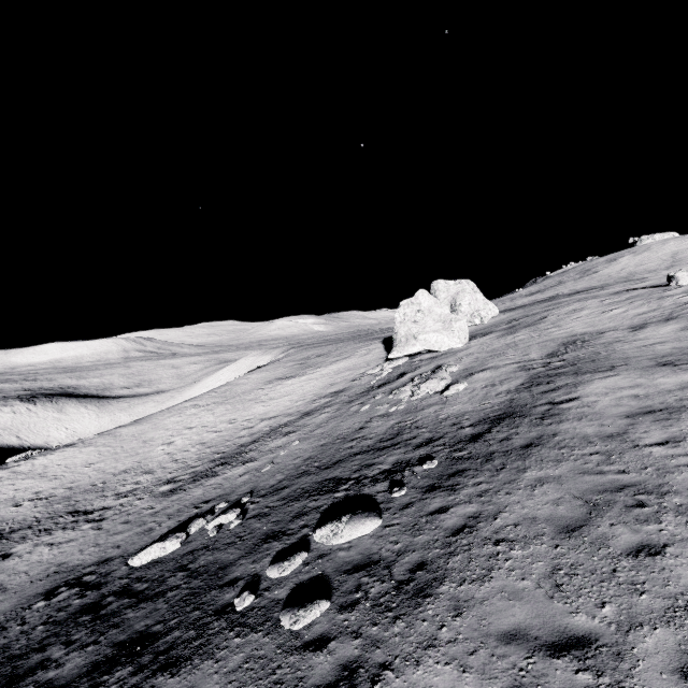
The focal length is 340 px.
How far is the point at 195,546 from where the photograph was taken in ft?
42.3

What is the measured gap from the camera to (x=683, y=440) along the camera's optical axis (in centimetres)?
835

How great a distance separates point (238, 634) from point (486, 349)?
74.4 feet

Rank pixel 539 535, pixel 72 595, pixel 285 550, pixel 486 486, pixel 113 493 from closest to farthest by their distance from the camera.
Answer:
1. pixel 539 535
2. pixel 486 486
3. pixel 285 550
4. pixel 72 595
5. pixel 113 493

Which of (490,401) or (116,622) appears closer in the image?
(116,622)

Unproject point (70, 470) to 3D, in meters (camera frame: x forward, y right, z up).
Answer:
(33.00, -26.25, -12.12)

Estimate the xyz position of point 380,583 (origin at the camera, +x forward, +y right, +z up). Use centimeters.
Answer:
(720, 75, -500)

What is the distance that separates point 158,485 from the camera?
24.7m

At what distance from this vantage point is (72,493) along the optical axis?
91.2 ft

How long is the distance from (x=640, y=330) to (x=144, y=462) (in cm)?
3818

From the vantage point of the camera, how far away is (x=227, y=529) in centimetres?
1327

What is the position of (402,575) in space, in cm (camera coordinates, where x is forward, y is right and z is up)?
(716, 122, -482)

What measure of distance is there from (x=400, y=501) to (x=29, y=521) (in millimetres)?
28808

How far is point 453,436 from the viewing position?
13.3 meters

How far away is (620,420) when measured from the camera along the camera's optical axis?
1015 centimetres

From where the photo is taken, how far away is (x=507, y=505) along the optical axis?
810 centimetres

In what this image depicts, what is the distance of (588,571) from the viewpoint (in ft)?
18.9

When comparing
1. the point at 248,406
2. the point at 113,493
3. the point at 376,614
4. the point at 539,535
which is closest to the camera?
the point at 376,614

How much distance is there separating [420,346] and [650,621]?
25.5 m

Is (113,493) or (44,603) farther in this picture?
(113,493)

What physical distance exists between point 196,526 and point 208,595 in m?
5.81

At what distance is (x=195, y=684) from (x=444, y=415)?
40.5 feet

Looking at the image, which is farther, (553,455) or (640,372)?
(640,372)
